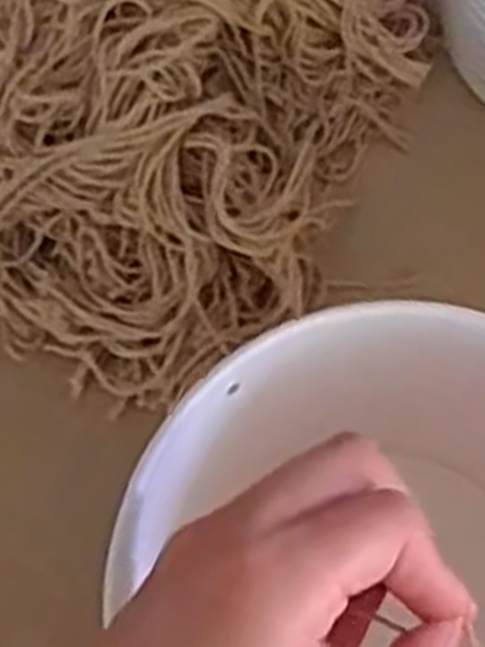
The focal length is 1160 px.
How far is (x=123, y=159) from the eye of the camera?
45.9 centimetres

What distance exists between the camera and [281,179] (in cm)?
46.6

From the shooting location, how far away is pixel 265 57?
502mm

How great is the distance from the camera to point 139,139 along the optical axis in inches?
17.91

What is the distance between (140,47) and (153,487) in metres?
0.193

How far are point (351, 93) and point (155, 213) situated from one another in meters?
0.110

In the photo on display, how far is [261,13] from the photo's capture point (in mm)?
474

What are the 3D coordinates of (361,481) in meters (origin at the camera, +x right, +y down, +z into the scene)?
(0.030, 0.039, 0.296)

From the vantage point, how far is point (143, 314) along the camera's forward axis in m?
0.477

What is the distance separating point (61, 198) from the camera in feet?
1.535

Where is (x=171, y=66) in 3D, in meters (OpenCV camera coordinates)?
(-0.028, -0.102, 0.455)

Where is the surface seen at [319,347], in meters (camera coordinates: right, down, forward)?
(0.024, 0.007, 0.361)

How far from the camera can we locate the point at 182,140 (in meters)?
0.456

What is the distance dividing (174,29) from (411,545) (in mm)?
253

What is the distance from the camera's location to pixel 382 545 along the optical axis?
0.916ft
